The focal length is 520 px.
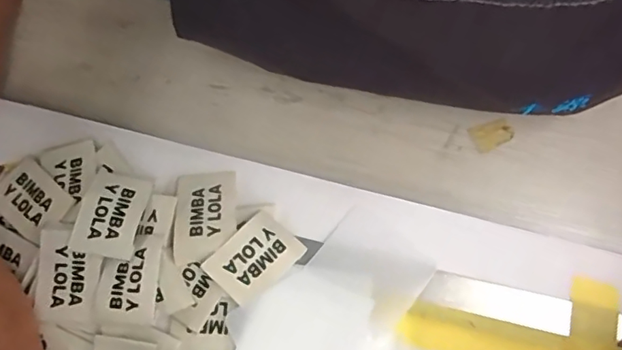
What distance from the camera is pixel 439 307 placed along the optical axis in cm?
27.7

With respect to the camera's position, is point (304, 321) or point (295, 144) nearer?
point (304, 321)

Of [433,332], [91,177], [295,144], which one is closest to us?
[433,332]

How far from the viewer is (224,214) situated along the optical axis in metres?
0.29

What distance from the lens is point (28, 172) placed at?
30.5cm

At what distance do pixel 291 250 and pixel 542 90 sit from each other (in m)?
0.15

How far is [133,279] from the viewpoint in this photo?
0.27 m

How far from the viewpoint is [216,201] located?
0.29 m

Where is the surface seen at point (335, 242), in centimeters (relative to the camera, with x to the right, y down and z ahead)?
(1.4, 3.8, 29.1)

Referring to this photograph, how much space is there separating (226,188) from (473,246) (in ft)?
0.48

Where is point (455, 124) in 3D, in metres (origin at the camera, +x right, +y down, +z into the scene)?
(0.092, -0.032, 0.329)

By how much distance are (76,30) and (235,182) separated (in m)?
0.17

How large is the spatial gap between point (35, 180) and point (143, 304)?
102 millimetres

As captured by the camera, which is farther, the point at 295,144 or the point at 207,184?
the point at 295,144

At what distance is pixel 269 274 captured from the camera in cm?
28.0

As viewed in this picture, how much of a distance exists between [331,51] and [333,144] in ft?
0.24

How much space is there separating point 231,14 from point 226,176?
0.300 ft

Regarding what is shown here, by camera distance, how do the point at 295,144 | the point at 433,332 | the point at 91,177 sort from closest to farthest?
the point at 433,332, the point at 91,177, the point at 295,144

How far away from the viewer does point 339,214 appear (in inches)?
11.75

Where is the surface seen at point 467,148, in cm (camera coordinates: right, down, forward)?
(9.8, -1.6, 32.4)

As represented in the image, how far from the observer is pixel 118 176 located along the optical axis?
0.30 meters

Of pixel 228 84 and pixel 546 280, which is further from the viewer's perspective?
pixel 228 84

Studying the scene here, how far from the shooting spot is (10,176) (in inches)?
12.04
